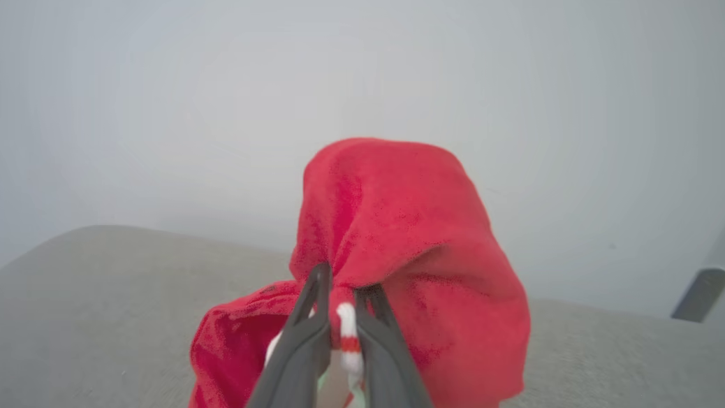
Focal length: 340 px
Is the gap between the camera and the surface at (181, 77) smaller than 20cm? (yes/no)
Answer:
No
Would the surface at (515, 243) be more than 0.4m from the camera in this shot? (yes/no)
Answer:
Yes
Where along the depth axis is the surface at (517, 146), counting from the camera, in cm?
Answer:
Approx. 42.3cm
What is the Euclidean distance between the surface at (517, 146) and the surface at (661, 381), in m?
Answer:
Approx. 0.261m
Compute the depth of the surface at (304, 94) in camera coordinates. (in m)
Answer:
Approx. 0.474m
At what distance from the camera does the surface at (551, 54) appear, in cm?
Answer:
Approx. 36.6cm
